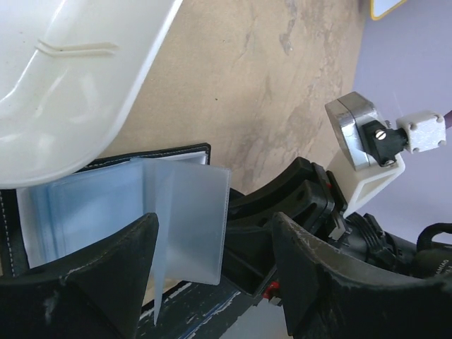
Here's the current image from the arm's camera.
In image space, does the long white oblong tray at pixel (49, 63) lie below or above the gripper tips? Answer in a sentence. The long white oblong tray at pixel (49, 63) appears above the gripper tips in the photo.
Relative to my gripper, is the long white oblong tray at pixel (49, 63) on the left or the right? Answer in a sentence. In the photo, the long white oblong tray at pixel (49, 63) is found to the left of the gripper.
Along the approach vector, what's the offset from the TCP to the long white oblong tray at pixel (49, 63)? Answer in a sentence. In the gripper's forward direction, the gap from the tips to the long white oblong tray at pixel (49, 63) measures 4.9 centimetres.
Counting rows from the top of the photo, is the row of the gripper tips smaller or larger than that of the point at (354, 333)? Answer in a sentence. The row number is smaller for the gripper tips.
